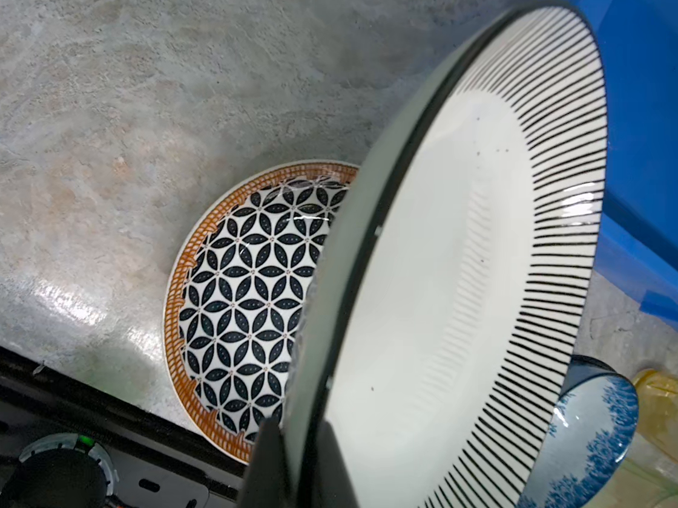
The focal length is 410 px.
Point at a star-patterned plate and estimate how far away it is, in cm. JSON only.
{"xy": [247, 260], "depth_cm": 29.2}
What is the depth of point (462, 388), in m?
0.192
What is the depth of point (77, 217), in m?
0.280
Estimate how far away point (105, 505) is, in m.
0.280
